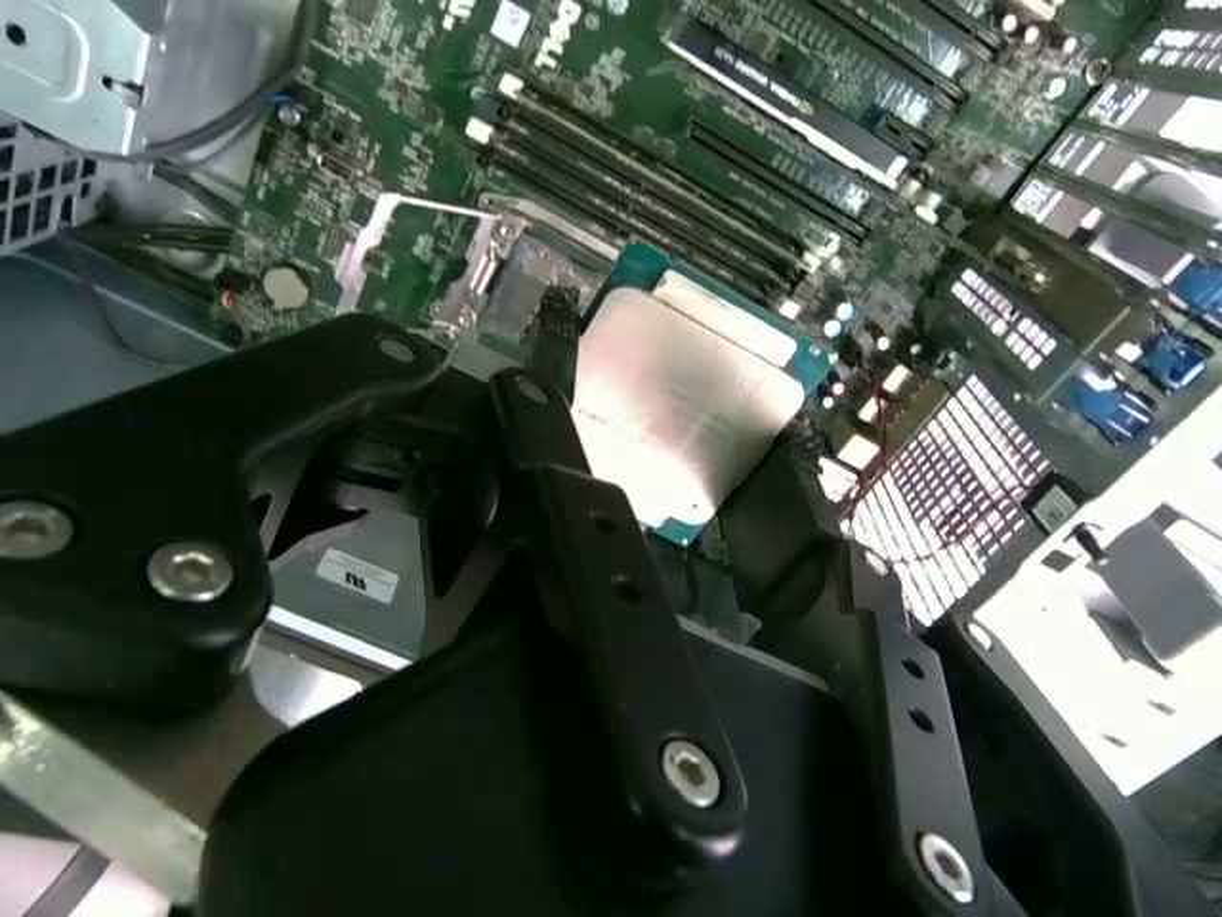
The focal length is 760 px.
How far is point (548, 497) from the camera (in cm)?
8.7
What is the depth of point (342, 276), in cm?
29.1
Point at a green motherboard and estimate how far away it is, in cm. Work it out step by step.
Pixel: (464, 151)
Edge pixels: (254, 174), (1022, 174)
Size in the image = 1022 − 254 = 768 px
Physical size ≈ 32.6 cm
Distance = focal length × physical size ÷ size in the image = 760 × 32.6 ÷ 768 = 32.3 cm
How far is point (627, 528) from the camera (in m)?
0.089
